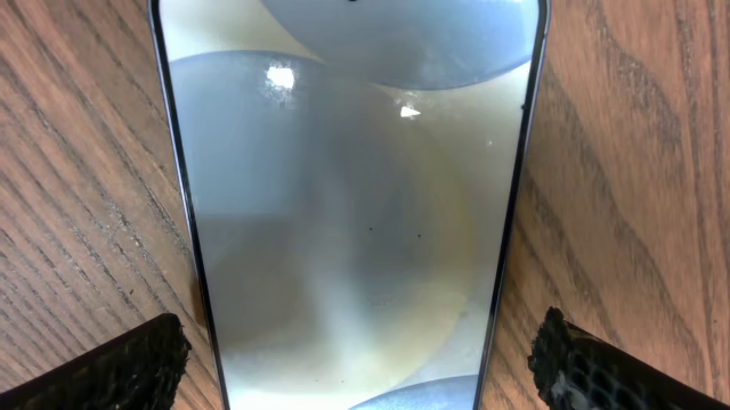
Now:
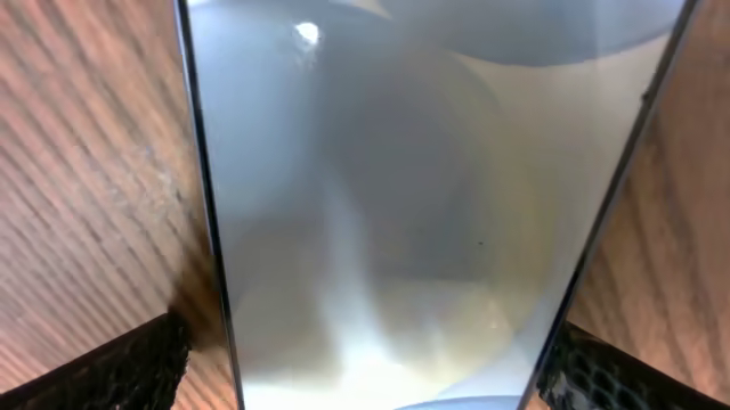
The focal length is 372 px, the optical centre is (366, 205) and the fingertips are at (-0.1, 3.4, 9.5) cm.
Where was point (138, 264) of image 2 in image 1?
[90, 285]
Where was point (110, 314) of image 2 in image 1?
[64, 336]
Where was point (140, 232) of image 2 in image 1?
[90, 256]
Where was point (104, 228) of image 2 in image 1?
[56, 254]
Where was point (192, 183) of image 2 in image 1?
[135, 207]
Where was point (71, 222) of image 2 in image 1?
[26, 251]
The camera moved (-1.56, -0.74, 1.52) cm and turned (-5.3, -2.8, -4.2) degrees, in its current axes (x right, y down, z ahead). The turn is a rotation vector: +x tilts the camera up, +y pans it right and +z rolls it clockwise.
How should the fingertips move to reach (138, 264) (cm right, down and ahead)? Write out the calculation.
Match in image 1: (90, 285)
Lens distortion: small
Corrected for the turn = (90, 285) rotated by (5.3, 2.8, 4.2) degrees = (117, 229)
Parallax in y = 229 - 264 = -35 px
Pixels from centre = 229 - 205 = 24 px
Depth = (focal length · move down - pixels from centre · move ahead) / parallax = (372 · (-0.74) - 24 · 1.52) / (-35) = (-275.28 - 36.48) / (-35) = -311.76 / (-35) = 8.9 cm
Right of the camera = (x - centre x) · depth / focal length = (138 - 366) · 8.9 / 372 = -5.5 cm
Down from the camera = (y - centre y) · depth / focal length = (264 - 205) · 8.9 / 372 = 1.4 cm
From the fingertips = (right, down, depth) - fingertips = (-5.5, 1.4, 8.9) - (-0.1, 3.4, 9.5) = (-5.4, -2.0, -0.6) cm
Between the fingers? no
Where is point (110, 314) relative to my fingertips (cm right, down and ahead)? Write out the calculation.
Match in image 1: (64, 336)
Lens distortion: small
Corrected for the turn = (64, 336) rotated by (5.3, 2.8, 4.2) degrees = (93, 274)
Parallax in y = 274 - 314 = -40 px
Pixels from centre = 274 - 205 = 69 px
Depth = (focal length · move down - pixels from centre · move ahead) / parallax = (372 · (-0.74) - 69 · 1.52) / (-40) = (-275.28 - 104.88) / (-40) = -380.16 / (-40) = 9.5 cm
Right of the camera = (x - centre x) · depth / focal length = (110 - 366) · 9.5 / 372 = -6.5 cm
Down from the camera = (y - centre y) · depth / focal length = (314 - 205) · 9.5 / 372 = 2.8 cm
From the fingertips = (right, down, depth) - fingertips = (-6.5, 2.8, 9.5) - (-0.1, 3.4, 9.5) = (-6.4, -0.6, 0.0) cm
Between the fingers? no
